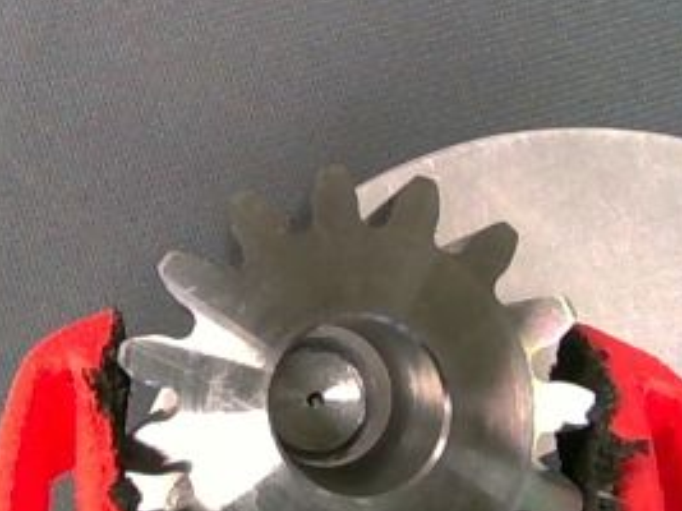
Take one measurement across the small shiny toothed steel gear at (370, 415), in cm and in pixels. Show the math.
Actual size ~ 3.5 cm
Opposite edges: (158, 452), (560, 383)
Size in pixels = sqrt((560 - 158)**2 + (452 - 383)**2) = 408 px
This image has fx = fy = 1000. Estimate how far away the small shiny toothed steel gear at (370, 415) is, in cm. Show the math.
Depth = focal length * actual size / size in pixels = 1000 * 3.5 / 408 = 8.6 cm
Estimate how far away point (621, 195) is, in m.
0.137
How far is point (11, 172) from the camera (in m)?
0.142
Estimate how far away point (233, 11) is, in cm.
14.9
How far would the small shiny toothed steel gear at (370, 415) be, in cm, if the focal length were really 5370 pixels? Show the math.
Depth = focal length * actual size / size in pixels = 5370 * 3.5 / 408 = 46.1 cm
